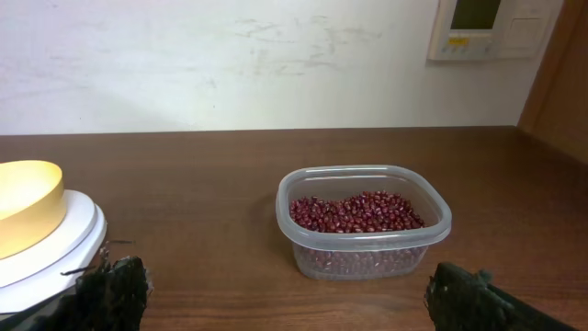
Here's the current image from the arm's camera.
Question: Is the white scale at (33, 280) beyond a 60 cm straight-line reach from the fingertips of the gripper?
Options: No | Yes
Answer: No

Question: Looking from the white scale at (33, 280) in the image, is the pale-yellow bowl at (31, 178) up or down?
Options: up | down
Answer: up

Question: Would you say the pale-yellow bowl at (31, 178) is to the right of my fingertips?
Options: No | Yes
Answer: No

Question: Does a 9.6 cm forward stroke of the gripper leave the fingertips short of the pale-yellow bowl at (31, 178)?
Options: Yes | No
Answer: Yes

